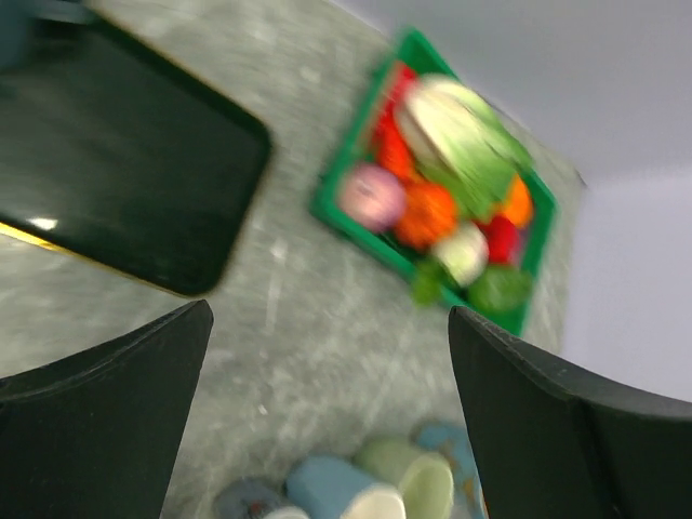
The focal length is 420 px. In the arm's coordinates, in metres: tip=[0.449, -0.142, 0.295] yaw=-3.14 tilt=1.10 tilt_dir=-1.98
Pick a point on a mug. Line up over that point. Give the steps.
Mug: pixel (325, 486)
Spot straight below the gripper: (146, 300)
Error right in the image ≈ 0.151 m
Error up in the image ≈ -0.171 m
Image right, in the arm's axes = (cos(yaw), sin(yaw)) = (cos(-3.14), sin(-3.14)) = (-1.000, -0.002)
Image up, in the arm's axes = (-sin(yaw), cos(yaw)) = (0.002, -1.000)
Move = error right × image right + error up × image up = 0.151 × (-1.000, -0.002) + (-0.171) × (0.002, -1.000) = (-0.151, 0.171) m
Target = tip + move = (0.449, -0.142) + (-0.151, 0.171) = (0.298, 0.029) m
Distance to move = √((-0.151)² + 0.171²) = 0.228 m
Lined up before the move (within 0.02 m)? 0.228 ≥ 0.02, so no
